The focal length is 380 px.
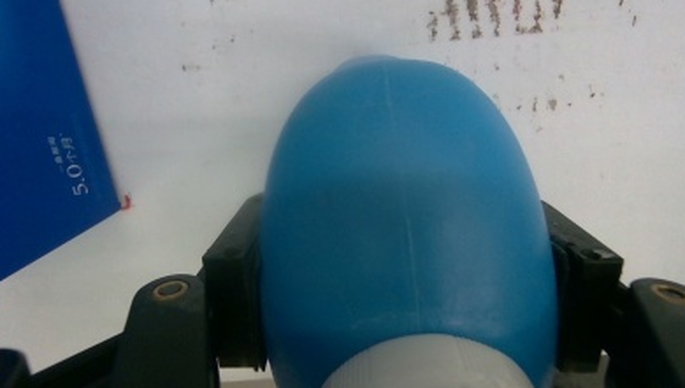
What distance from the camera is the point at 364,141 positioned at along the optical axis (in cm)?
7.5

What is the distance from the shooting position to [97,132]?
22.0cm

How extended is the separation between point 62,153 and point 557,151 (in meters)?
0.271

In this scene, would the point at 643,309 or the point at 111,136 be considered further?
the point at 111,136

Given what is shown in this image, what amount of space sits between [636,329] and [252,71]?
0.201 meters

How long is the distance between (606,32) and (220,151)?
0.225m

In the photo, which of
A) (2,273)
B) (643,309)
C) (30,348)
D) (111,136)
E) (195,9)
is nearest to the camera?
(643,309)

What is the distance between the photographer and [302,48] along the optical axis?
207mm

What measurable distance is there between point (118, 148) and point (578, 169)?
27.5 centimetres

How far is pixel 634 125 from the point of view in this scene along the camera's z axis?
21.6 centimetres

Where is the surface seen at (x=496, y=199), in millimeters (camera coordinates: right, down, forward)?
(29, 1, 72)

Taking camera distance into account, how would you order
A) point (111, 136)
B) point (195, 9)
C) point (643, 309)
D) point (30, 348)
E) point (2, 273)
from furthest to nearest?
point (30, 348) > point (111, 136) > point (195, 9) > point (2, 273) > point (643, 309)

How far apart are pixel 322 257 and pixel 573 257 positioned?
50 millimetres

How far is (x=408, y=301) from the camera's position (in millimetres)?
65

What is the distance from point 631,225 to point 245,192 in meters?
0.246

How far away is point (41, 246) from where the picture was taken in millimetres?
179

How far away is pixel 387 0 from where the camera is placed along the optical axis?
0.648 feet

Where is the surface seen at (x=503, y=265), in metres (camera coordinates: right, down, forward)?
(0.029, 0.013, 0.069)

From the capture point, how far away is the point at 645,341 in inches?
2.29

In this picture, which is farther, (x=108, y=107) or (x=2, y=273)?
(x=108, y=107)

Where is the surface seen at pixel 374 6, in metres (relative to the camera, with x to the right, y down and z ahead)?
(0.017, -0.099, 0.199)

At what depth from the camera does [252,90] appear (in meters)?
0.215
